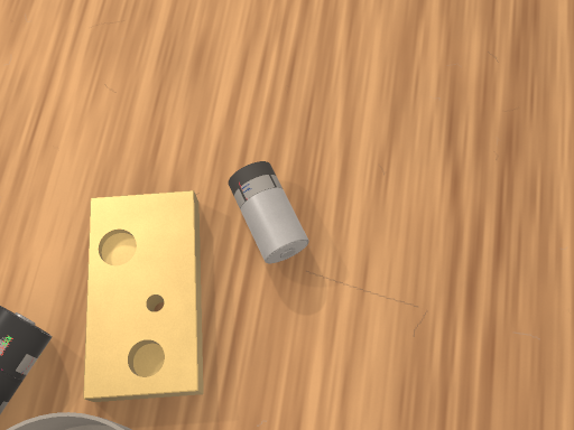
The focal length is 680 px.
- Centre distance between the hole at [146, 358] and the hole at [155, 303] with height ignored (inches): 1 in
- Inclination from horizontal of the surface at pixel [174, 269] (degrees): 0°
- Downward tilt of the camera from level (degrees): 70°
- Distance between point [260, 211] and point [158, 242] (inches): 2 in
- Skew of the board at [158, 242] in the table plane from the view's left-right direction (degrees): 86°
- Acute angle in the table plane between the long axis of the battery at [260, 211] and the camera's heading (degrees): 21°
